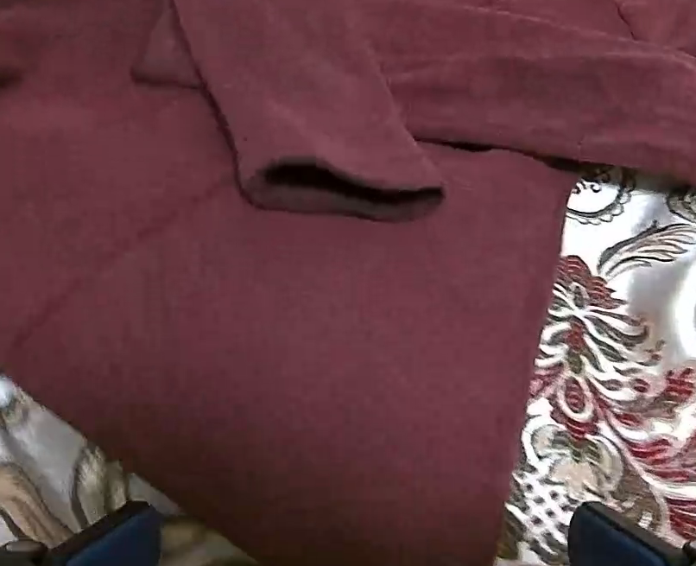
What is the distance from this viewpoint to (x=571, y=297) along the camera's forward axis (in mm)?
261

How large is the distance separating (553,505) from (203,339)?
0.390 ft

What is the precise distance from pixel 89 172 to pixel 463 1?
0.787 feet

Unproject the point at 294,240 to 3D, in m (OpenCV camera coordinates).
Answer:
(-0.019, -0.015, 0.222)

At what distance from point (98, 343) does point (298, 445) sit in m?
0.064

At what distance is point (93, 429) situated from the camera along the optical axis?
0.161 m

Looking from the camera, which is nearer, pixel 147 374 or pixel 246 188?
pixel 147 374

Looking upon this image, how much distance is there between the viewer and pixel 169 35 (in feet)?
0.921

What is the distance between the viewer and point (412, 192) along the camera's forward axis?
0.839 ft

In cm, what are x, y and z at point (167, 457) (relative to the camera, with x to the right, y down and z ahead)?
(-4.8, 4.5, 16.2)

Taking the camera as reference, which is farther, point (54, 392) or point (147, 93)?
point (147, 93)

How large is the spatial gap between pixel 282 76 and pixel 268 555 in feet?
0.692

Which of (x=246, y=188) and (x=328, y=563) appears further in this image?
(x=246, y=188)

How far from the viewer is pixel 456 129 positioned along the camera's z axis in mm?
293

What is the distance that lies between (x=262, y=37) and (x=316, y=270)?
14.4cm

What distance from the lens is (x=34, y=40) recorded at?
25.2 cm

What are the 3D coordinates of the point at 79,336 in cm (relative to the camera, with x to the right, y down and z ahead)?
(-7.7, 1.4, 17.3)

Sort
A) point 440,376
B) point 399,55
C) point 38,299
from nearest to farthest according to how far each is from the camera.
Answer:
point 38,299, point 440,376, point 399,55

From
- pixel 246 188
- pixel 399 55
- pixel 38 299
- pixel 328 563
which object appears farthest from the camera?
pixel 399 55

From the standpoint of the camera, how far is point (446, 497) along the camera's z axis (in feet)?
0.567

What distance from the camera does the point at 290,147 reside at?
0.249m

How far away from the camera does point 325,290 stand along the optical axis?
212mm

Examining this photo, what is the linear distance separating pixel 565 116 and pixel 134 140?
21.0cm
